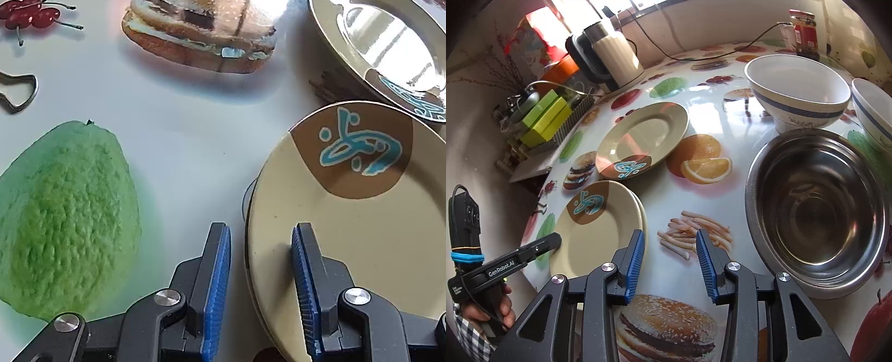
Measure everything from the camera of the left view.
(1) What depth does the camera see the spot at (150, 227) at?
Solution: About 137 mm.
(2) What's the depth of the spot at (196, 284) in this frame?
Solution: Estimated at 88 mm.
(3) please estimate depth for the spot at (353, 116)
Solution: I'd estimate 153 mm.
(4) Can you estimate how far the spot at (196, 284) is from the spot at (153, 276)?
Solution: About 49 mm.
